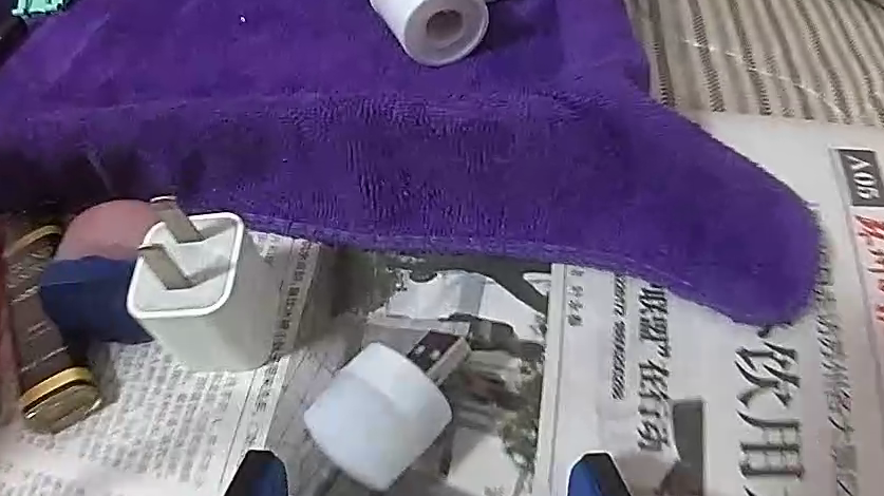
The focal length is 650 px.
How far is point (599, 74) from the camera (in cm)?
13.5
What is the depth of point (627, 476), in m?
0.127
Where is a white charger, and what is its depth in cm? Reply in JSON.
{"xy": [204, 303], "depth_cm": 13.2}
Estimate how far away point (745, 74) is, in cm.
18.9
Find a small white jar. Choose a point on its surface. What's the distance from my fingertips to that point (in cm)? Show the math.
Where the fingertips would meet: at (432, 481), depth ≈ 12.9 cm
Small white jar: at (378, 414), depth ≈ 12.1 cm
Ahead = object depth − fingertip depth = 12.1 − 12.9 = -0.8 cm
Right of the fingertips ≈ -1.0 cm
Down from the fingertips ≈ -1.5 cm
Straight-line distance = √(ahead² + right² + down²) = √((-0.8)² + (-1.0)² + (-1.5)²) = 2.0 cm
